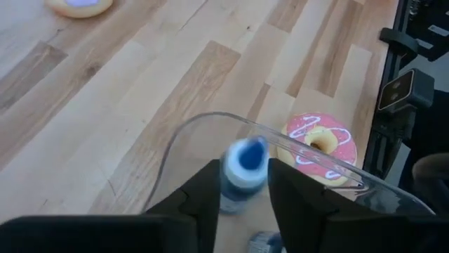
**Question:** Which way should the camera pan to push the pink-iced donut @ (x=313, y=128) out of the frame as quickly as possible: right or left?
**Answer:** left

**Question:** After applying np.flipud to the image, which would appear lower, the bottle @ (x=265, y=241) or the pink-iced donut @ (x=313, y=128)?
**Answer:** the pink-iced donut

